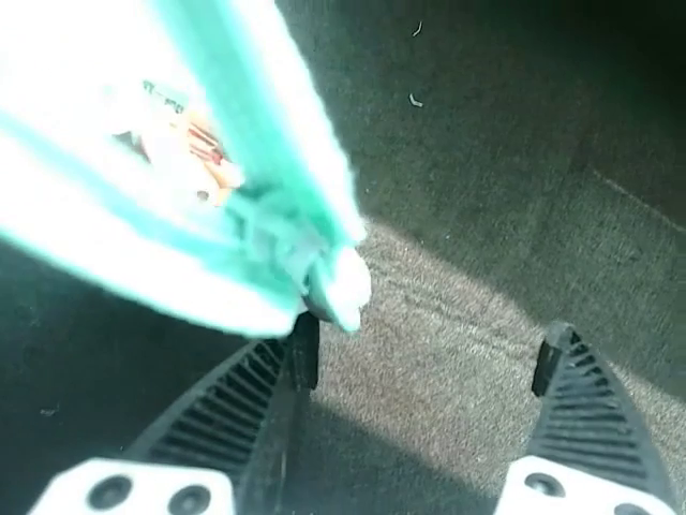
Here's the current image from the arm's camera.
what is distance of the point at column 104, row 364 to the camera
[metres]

0.222 metres.

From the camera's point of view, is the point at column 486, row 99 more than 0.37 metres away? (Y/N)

N.

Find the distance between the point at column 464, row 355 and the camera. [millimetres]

265 millimetres.

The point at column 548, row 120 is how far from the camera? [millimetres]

295 millimetres.

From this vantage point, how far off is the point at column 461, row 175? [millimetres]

276 millimetres.

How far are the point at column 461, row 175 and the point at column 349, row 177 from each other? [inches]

2.6 inches.

